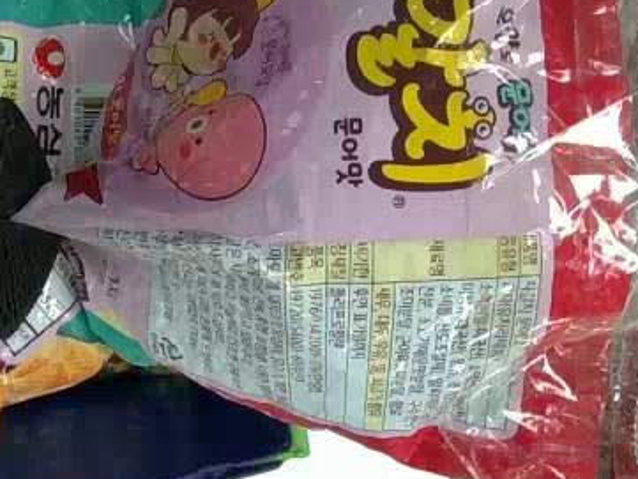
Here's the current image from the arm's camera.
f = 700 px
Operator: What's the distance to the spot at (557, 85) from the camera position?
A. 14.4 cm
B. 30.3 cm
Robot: A
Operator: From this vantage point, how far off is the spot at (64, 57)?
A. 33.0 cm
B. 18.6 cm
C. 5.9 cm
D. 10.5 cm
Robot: B
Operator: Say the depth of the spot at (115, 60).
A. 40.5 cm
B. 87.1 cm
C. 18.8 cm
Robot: C
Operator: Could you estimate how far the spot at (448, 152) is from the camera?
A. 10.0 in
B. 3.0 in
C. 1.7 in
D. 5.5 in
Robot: D
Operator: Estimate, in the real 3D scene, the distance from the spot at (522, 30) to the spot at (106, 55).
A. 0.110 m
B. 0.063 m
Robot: A
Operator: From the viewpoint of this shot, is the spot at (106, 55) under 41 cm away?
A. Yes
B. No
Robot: A
